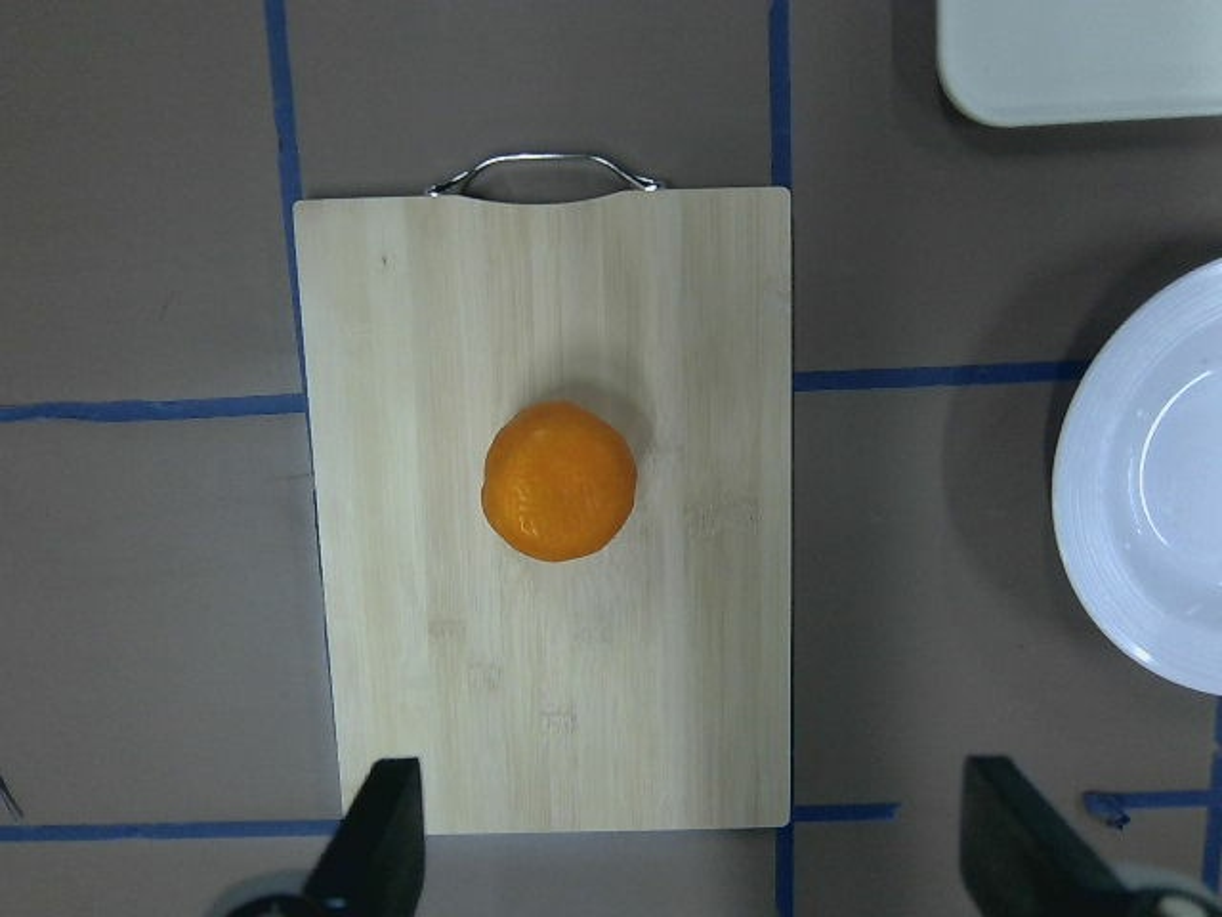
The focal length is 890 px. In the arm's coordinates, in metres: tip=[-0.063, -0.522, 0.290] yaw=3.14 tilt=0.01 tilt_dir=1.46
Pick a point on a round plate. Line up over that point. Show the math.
Round plate: pixel (1138, 449)
Where the gripper would land: (645, 501)
Gap right in the image ≈ 0.247 m
Gap up in the image ≈ 0.021 m
Image right, in the arm's axes = (cos(yaw), sin(yaw)) = (cos(3.14), sin(3.14)) = (-1.000, 0.002)
Image up, in the arm's axes = (-sin(yaw), cos(yaw)) = (-0.002, -1.000)
Move = gap right · image right + gap up · image up = 0.247 · (-1.000, 0.002) + 0.021 · (-0.002, -1.000) = (-0.247, -0.021) m
Target = tip + move = (-0.063, -0.522) + (-0.247, -0.021) = (-0.310, -0.543) m
Distance to move = √((-0.247)² + (-0.021)²) = 0.248 m
Lined up before the move (within 0.02 m)? 0.248 ≥ 0.02, so no
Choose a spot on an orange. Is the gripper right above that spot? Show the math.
Orange: pixel (558, 495)
Where the gripper would land: (645, 501)
Gap right in the image ≈ -0.039 m
Gap up in the image ≈ 0.016 m
Image right, in the arm's axes = (cos(yaw), sin(yaw)) = (cos(3.14), sin(3.14)) = (-1.000, 0.002)
Image up, in the arm's axes = (-sin(yaw), cos(yaw)) = (-0.002, -1.000)
Move = gap right · image right + gap up · image up = -0.039 · (-1.000, 0.002) + 0.016 · (-0.002, -1.000) = (0.039, -0.016) m
Target = tip + move = (-0.063, -0.522) + (0.039, -0.016) = (-0.024, -0.538) m
Distance to move = √(0.039² + (-0.016)²) = 0.042 m
Lined up (within 0.02 m)? 0.042 ≥ 0.02, so no
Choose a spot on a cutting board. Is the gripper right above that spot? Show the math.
Cutting board: pixel (604, 692)
Where the gripper would land: (645, 501)
Gap right in the image ≈ -0.024 m
Gap up in the image ≈ -0.103 m
Image right, in the arm's axes = (cos(yaw), sin(yaw)) = (cos(3.14), sin(3.14)) = (-1.000, 0.002)
Image up, in the arm's axes = (-sin(yaw), cos(yaw)) = (-0.002, -1.000)
Move = gap right · image right + gap up · image up = -0.024 · (-1.000, 0.002) + (-0.103) · (-0.002, -1.000) = (0.024, 0.103) m
Target = tip + move = (-0.063, -0.522) + (0.024, 0.103) = (-0.039, -0.419) m
Distance to move = √(0.024² + 0.103²) = 0.106 m
Lined up (within 0.02 m)? 0.106 ≥ 0.02, so no
